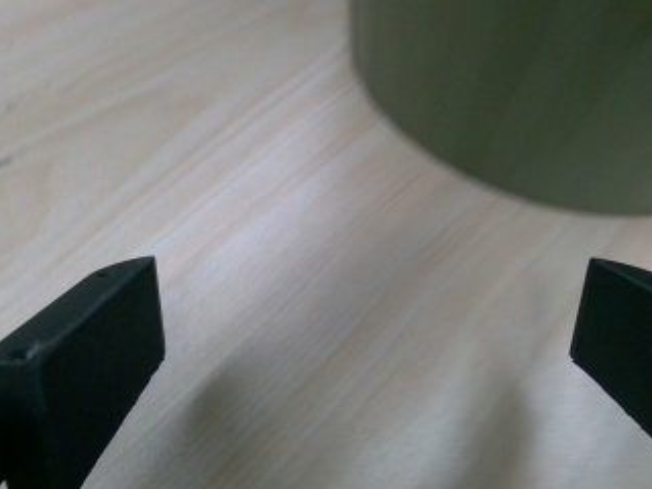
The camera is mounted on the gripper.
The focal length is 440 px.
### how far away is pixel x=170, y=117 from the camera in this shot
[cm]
I'd say 15.4 cm.

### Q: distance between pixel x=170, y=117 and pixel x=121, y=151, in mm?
My estimate is 21 mm.

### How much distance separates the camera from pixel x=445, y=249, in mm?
Somewhere near 130 mm.

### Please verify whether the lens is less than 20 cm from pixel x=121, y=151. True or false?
true

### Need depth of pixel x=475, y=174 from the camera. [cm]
13.9 cm from the camera.

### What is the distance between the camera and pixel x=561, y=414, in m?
That's 0.108 m.

